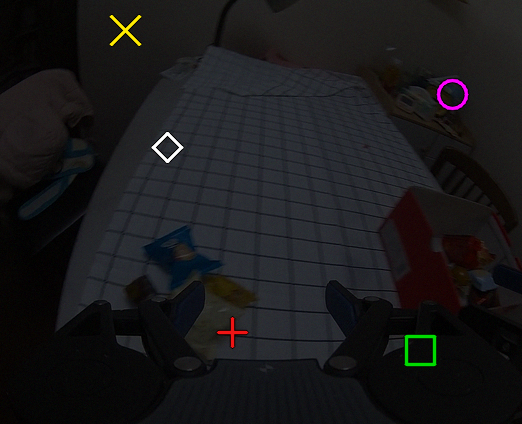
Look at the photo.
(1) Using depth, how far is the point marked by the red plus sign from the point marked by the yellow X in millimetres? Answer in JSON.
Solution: {"estimate_mm": 1165}
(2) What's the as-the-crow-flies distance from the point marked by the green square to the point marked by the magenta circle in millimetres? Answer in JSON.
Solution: {"estimate_mm": 1409}
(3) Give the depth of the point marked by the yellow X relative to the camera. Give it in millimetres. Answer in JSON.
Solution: {"estimate_mm": 795}
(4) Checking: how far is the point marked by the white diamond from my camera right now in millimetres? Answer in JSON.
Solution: {"estimate_mm": 480}
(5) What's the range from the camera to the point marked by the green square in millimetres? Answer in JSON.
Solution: {"estimate_mm": 56}
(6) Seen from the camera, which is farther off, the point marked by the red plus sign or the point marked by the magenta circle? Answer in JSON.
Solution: {"estimate": "point marked by the magenta circle"}
